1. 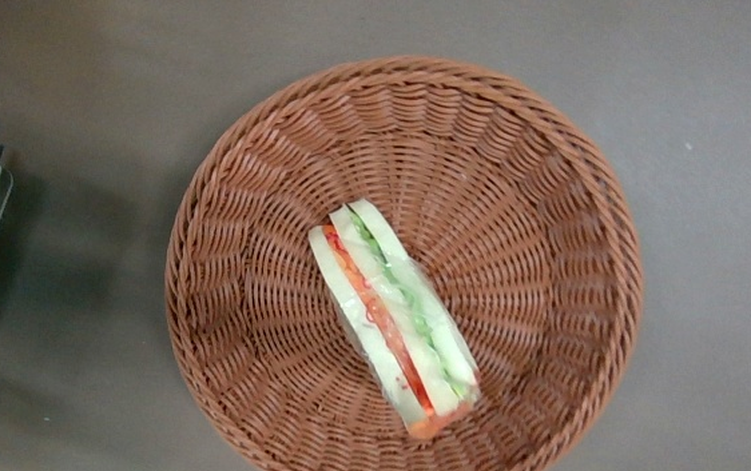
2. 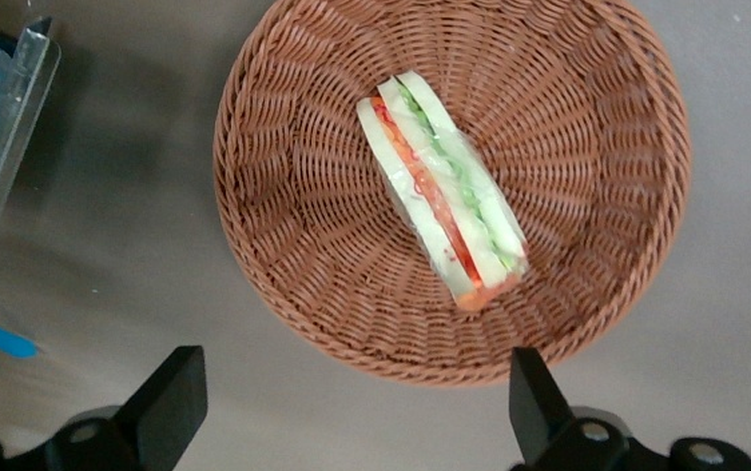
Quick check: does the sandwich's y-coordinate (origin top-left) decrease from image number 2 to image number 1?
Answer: no
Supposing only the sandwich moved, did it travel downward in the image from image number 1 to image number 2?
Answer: no
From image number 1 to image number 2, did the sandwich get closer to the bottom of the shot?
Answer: no
